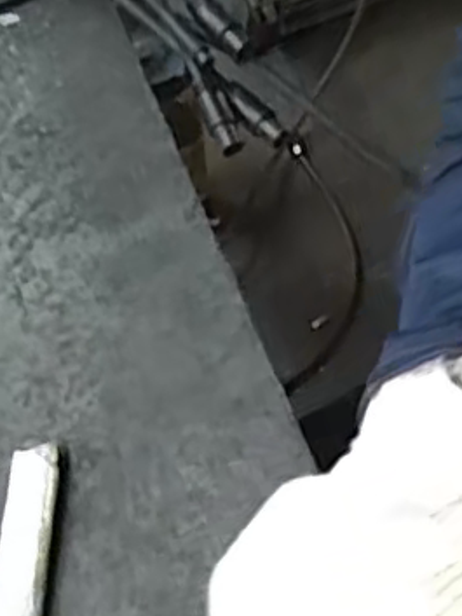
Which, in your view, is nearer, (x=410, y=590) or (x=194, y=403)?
(x=410, y=590)

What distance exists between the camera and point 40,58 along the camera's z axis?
1.431ft

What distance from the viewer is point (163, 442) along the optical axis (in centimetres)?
32.9

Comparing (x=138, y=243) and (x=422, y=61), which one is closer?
(x=138, y=243)

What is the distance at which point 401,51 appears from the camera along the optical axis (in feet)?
5.276

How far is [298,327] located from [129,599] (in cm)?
98.2

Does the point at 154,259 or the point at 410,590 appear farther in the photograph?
the point at 154,259

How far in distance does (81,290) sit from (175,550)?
10.9 centimetres

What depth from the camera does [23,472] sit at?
0.318m

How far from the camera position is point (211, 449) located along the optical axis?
1.071 ft

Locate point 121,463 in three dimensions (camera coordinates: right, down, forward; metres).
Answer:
(-0.037, 0.053, 0.325)

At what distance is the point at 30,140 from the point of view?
408 mm

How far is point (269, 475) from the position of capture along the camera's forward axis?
1.054ft

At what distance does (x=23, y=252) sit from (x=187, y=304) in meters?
0.069

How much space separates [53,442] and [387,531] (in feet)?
0.498

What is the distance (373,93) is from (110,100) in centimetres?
126.8

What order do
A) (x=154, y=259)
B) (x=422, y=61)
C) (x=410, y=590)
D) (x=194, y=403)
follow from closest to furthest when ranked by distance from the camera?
(x=410, y=590) < (x=194, y=403) < (x=154, y=259) < (x=422, y=61)

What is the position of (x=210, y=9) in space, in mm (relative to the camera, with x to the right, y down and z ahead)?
(-8, -113, 386)

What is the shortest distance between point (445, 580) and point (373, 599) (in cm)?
1.7

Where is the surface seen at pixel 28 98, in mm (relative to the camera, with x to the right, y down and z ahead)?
(-86, -88, 422)

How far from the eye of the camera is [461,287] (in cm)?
26.5

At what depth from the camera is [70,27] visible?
447 millimetres

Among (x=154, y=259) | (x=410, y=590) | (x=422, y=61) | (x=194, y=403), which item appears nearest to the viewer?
(x=410, y=590)
